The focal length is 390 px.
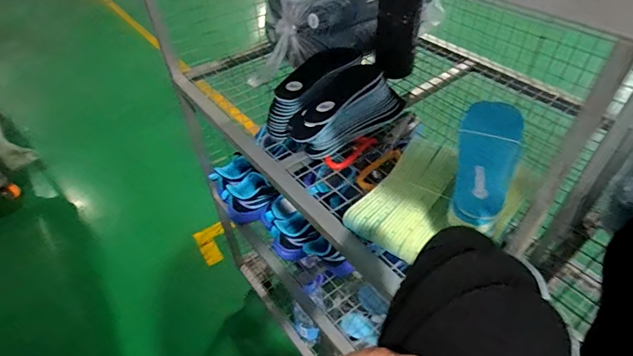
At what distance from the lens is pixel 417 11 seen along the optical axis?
70.9 cm

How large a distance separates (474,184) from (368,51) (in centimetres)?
44.3

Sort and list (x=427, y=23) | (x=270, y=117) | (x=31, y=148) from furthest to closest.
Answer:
(x=31, y=148) > (x=427, y=23) > (x=270, y=117)

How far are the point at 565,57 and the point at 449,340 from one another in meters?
0.69

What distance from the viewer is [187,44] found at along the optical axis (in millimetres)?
820

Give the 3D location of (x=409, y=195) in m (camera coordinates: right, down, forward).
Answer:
(0.116, 0.022, 0.488)

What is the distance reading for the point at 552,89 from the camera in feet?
2.44

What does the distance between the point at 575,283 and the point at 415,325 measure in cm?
34.7

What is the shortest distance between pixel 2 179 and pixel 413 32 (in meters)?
1.82

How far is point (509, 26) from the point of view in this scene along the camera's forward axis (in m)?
0.77

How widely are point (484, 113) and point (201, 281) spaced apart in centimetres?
184.0

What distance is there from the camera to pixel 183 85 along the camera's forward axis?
80.6cm

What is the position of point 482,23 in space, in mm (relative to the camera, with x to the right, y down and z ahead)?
(341, -318, 801)

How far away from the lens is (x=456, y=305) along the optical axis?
0.745 ft

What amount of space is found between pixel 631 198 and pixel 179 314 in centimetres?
214.9

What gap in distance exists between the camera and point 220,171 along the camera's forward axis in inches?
39.22

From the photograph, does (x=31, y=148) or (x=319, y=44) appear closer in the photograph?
(x=319, y=44)

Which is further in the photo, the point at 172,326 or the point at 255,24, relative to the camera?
the point at 172,326

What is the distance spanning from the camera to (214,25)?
841 mm

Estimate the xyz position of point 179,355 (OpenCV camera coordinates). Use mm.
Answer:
(-700, 904, 1952)

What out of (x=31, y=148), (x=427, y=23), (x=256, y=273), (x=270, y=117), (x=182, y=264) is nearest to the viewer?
(x=270, y=117)

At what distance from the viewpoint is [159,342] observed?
215.3cm

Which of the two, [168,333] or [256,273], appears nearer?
[256,273]
